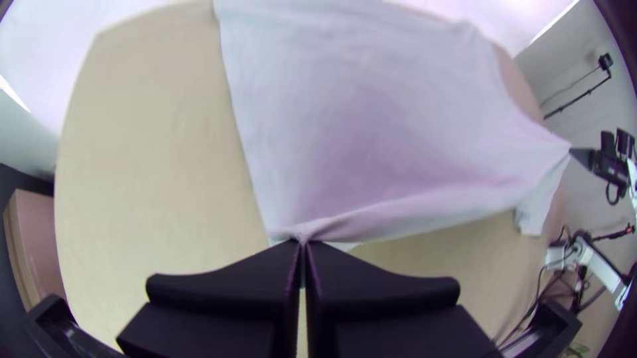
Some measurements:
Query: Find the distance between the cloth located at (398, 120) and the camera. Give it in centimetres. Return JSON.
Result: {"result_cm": 27.3}
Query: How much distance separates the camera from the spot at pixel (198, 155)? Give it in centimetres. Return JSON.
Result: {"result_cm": 22.0}
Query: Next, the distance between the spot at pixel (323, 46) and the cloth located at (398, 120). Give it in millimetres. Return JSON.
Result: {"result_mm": 147}
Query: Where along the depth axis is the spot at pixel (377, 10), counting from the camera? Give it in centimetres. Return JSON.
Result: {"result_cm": 34.0}
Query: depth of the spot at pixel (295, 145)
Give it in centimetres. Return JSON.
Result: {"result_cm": 24.0}
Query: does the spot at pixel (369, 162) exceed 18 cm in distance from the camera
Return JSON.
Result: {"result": true}
